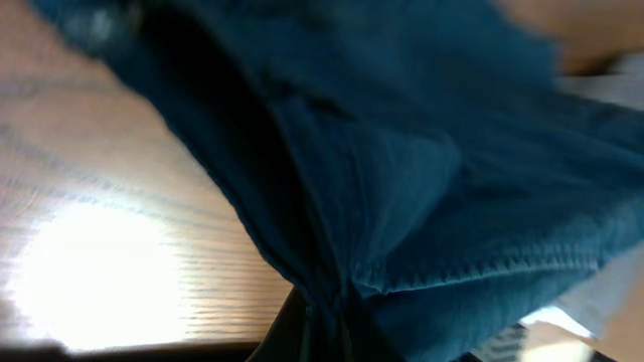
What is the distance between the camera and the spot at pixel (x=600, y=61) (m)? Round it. It's about 0.49 metres away.
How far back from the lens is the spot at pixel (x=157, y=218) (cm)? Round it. About 25 centimetres from the camera.
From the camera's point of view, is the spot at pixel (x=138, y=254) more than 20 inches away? no
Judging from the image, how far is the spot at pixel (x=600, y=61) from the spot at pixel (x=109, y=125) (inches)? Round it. Approximately 25 inches.
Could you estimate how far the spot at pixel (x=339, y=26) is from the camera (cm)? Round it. Somewhere near 29 centimetres.
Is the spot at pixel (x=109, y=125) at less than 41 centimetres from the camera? yes
